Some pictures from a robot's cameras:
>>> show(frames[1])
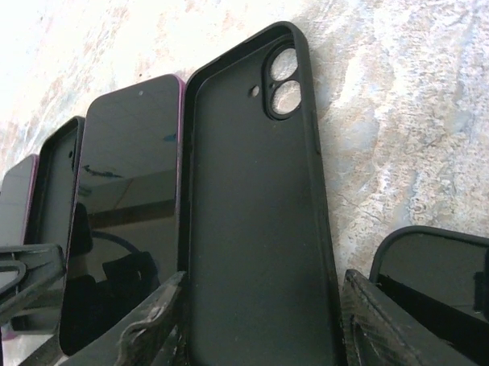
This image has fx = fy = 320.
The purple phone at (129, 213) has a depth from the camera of 17.2 centimeters.
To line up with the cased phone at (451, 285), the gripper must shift right.
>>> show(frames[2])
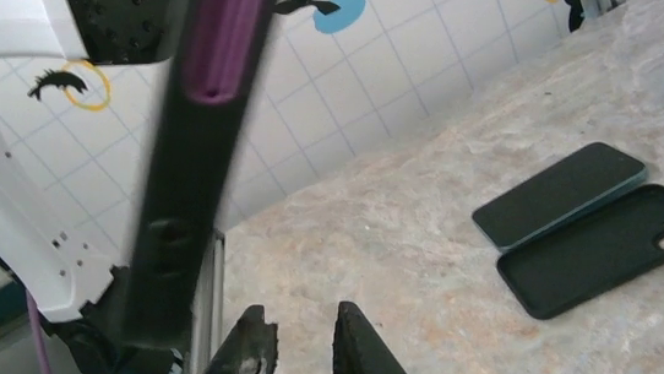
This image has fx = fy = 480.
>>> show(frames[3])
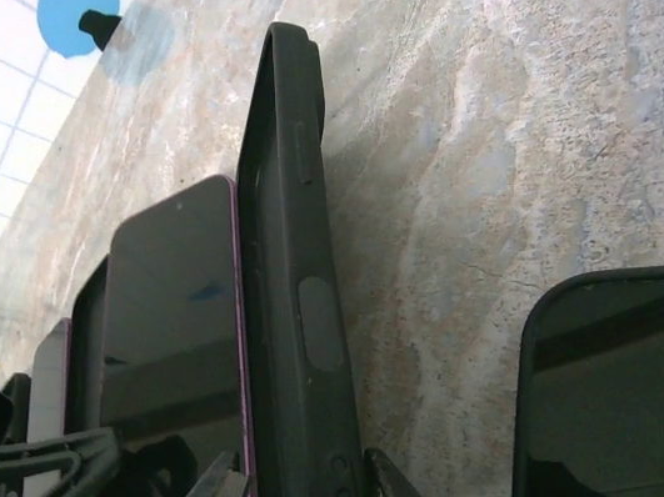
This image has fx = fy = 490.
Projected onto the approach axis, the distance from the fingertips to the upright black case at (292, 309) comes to 0.8 centimeters.
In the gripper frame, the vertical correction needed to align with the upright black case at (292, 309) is 3.2 centimeters up.
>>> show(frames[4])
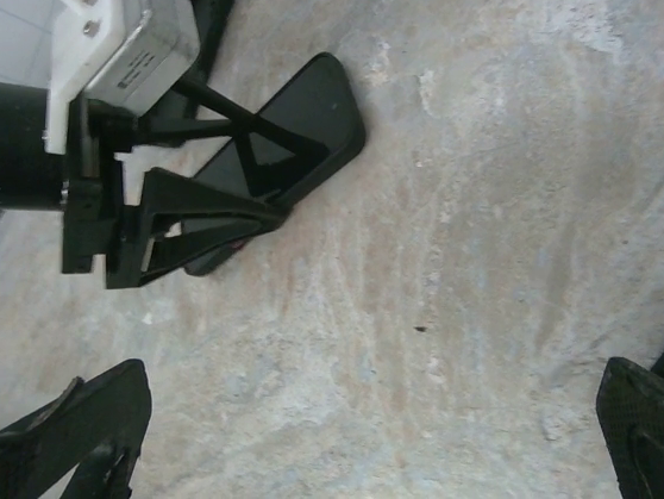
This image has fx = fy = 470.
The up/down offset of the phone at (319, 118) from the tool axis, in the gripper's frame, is 1.0 centimeters up.
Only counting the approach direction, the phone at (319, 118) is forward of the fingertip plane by 17.4 centimeters.
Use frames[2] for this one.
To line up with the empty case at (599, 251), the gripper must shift right.
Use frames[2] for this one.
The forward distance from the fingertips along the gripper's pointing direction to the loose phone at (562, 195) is 30.8 centimeters.
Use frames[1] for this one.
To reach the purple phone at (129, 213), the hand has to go left.
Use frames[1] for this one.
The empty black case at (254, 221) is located 4.1 centimeters from the end effector's fingertips.
